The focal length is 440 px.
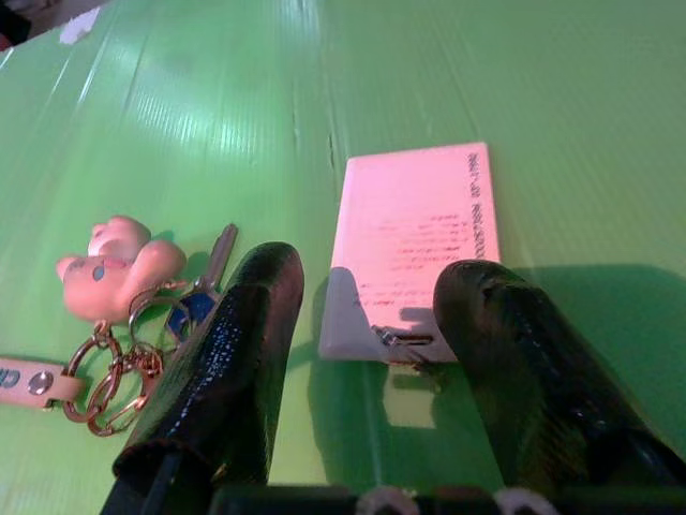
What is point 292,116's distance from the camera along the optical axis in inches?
7.39

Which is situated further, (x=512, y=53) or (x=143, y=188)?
(x=143, y=188)

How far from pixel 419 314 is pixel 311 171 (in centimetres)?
7.7

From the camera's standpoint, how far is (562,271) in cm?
11.3

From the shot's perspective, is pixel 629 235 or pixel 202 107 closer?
pixel 629 235

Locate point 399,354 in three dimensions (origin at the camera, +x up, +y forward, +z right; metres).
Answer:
(-0.027, 0.110, 0.015)

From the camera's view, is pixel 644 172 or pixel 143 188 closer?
pixel 644 172

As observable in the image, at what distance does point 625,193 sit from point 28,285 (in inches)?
8.95

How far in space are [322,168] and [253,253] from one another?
2.66 inches

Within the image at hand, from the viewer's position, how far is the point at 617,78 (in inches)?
5.58

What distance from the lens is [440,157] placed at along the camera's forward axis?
0.470 ft

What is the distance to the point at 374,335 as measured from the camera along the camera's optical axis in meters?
0.12

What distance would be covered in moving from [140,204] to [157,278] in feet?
0.21

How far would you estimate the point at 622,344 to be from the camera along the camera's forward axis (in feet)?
0.33

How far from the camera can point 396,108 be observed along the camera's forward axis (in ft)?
0.55

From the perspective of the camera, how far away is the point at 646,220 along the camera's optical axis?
115mm

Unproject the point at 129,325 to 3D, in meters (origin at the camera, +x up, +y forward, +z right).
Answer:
(-0.025, 0.138, -0.068)

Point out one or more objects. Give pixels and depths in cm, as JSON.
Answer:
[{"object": "small hook", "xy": [399, 339], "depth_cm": 11.2}, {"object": "white card", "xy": [417, 239], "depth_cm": 12.6}]
